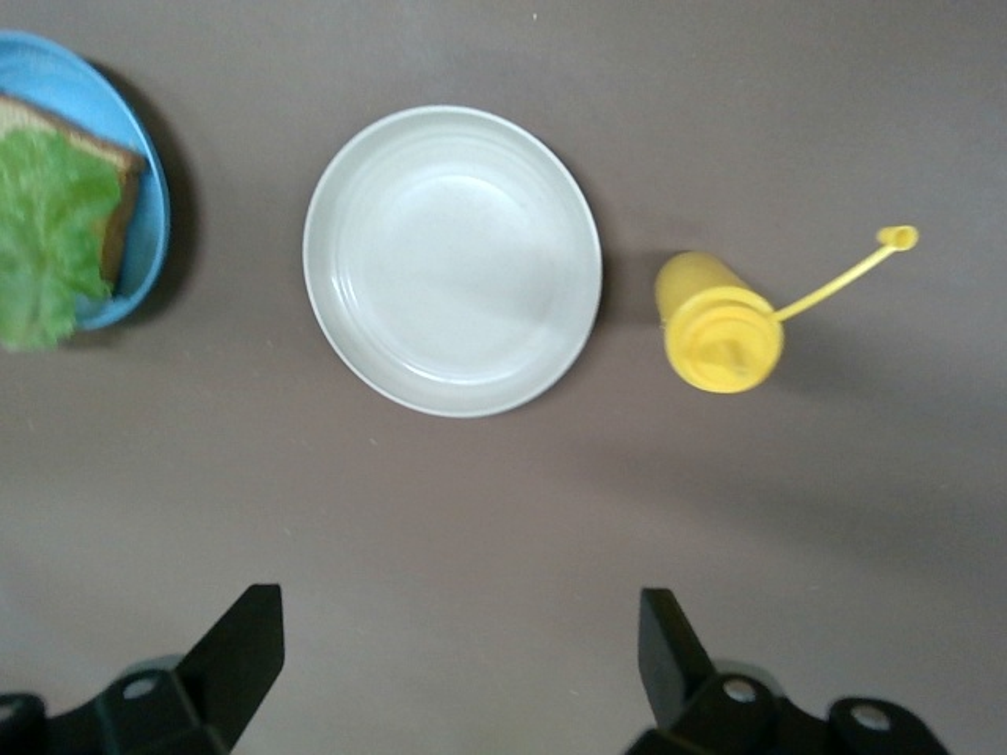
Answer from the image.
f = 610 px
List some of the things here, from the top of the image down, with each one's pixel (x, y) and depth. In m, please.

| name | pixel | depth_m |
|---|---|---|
| blue plate | [40, 71] | 0.417 |
| bread slice | [128, 184] | 0.425 |
| green lettuce leaf | [57, 198] | 0.415 |
| white plate | [452, 260] | 0.410 |
| yellow bottle | [721, 335] | 0.250 |

